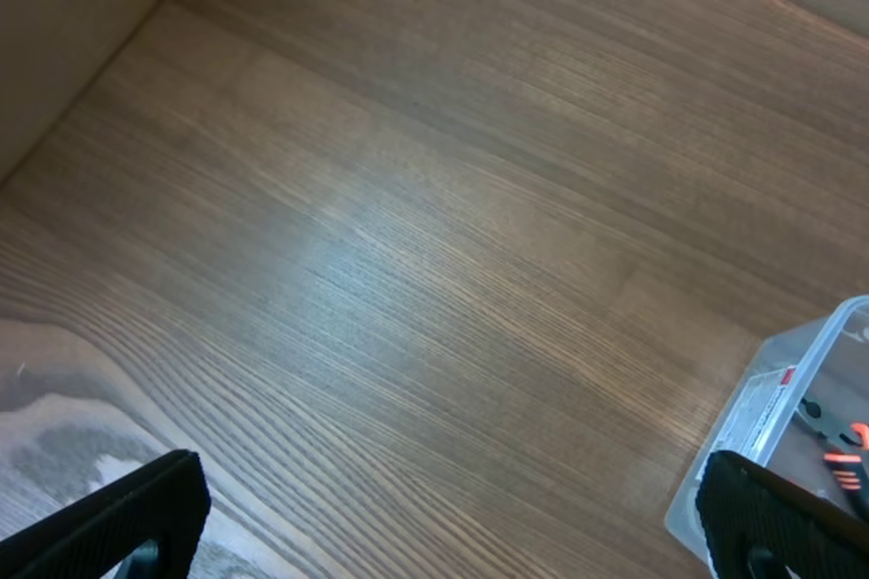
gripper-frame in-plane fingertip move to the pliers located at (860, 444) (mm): 284 to the right, 185 down
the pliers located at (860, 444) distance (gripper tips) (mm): 398
